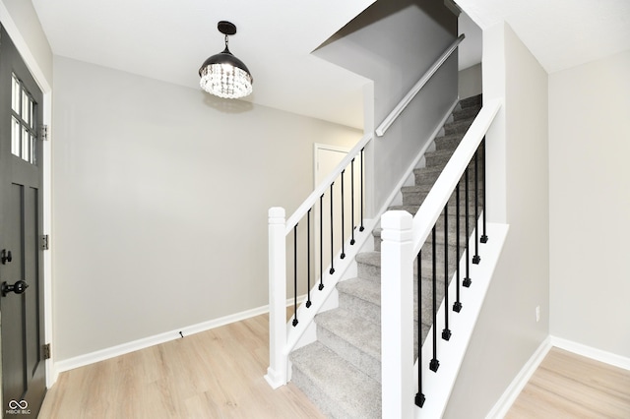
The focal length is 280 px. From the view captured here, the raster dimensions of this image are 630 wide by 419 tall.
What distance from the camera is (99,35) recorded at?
6.32 ft

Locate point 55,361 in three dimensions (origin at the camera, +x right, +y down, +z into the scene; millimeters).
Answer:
(-1932, 1133, 2096)

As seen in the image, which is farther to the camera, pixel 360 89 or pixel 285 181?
pixel 285 181

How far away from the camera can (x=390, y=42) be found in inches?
107

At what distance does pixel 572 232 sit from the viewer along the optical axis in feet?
7.58

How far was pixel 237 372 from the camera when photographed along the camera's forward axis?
2.08 meters

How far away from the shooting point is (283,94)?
115 inches

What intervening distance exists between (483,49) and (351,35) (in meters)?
1.09

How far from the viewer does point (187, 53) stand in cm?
217

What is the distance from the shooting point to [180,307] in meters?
2.68

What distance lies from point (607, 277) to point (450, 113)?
88.2 inches

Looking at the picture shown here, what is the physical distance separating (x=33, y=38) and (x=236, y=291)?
2.46 metres

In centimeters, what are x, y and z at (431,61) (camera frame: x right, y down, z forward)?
(133, -169, 321)

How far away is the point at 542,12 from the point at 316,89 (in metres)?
1.75

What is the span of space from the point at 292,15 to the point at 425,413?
2224mm

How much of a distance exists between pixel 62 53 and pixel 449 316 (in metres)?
3.17

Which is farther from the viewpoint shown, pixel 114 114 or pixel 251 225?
pixel 251 225

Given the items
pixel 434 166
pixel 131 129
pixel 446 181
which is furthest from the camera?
pixel 434 166

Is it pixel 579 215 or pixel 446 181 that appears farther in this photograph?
pixel 579 215

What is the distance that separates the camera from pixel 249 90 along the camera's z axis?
2.11 meters

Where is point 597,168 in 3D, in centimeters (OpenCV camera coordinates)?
(221, -32, 220)

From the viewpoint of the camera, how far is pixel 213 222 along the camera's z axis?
287 centimetres

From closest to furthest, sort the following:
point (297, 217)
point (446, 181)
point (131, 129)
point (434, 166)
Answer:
point (446, 181)
point (297, 217)
point (131, 129)
point (434, 166)
